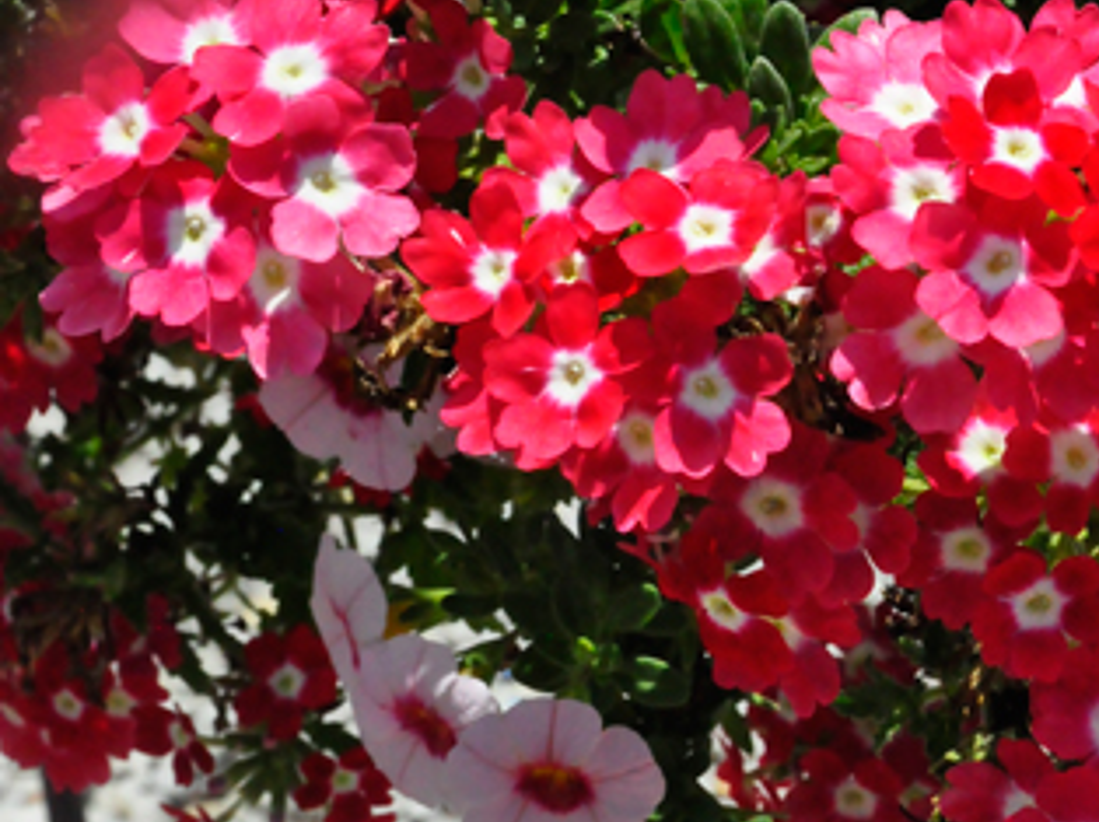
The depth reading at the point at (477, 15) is 50 cm.
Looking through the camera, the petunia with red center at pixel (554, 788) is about 48 cm away.
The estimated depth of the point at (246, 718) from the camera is 64 cm.
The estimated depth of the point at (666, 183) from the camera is 45 cm.
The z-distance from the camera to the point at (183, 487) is 64 cm.
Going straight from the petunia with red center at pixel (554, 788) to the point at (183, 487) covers 18 cm.
